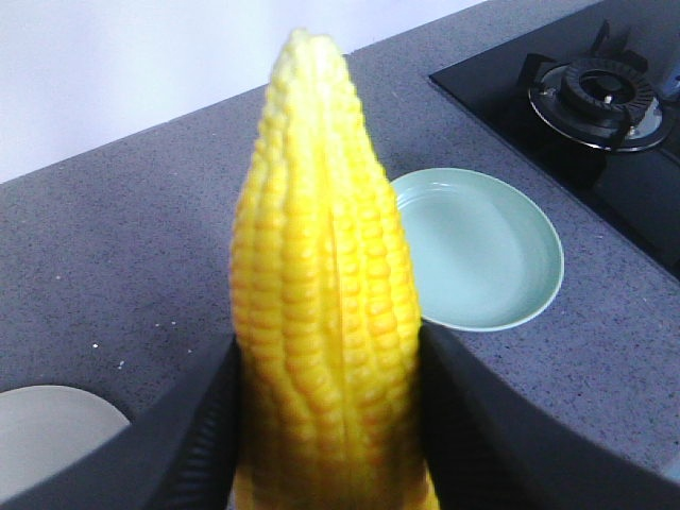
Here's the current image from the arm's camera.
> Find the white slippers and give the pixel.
White slippers not found.
